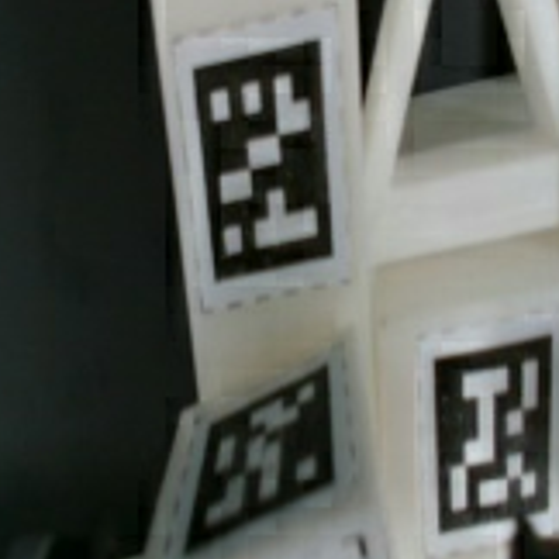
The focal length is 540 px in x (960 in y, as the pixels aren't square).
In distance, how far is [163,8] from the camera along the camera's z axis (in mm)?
84

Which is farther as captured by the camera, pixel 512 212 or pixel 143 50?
pixel 143 50

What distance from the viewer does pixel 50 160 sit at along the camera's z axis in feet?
0.611

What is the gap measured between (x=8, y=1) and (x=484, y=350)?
158 mm

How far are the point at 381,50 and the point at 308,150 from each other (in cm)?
1.9

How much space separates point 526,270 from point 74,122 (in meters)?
0.145

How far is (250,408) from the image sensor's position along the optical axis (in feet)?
0.294

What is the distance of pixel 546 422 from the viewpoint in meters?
0.098

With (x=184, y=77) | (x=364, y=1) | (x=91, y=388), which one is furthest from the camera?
(x=91, y=388)

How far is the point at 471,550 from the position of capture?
0.103m

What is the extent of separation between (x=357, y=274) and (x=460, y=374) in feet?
0.071

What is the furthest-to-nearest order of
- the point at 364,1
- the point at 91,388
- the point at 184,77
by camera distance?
the point at 91,388 > the point at 364,1 > the point at 184,77

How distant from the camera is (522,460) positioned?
0.326 ft

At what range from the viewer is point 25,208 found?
19.0cm

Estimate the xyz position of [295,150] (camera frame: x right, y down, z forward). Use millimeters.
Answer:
(3, -12, 88)

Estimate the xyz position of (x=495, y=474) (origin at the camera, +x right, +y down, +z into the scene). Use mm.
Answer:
(40, 20, 100)

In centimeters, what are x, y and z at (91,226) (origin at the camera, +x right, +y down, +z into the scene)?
(-6.6, -1.0, 19.0)

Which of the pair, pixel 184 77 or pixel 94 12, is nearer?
pixel 184 77

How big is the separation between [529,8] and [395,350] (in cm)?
4.0

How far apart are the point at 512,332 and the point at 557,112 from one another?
23mm

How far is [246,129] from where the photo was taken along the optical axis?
8.7 cm

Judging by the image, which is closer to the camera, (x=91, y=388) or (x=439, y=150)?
(x=439, y=150)

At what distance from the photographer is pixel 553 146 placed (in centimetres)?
9.8
